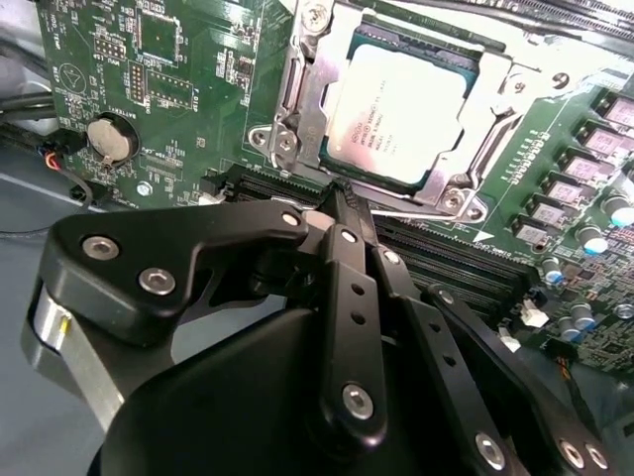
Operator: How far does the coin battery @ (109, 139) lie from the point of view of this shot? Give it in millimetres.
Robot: Looks like 174 millimetres.
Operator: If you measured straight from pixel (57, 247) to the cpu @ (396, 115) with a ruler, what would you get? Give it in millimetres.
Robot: Best guess: 111 millimetres.
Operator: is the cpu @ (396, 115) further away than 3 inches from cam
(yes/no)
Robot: Yes
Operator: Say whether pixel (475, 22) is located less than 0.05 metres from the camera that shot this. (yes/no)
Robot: No
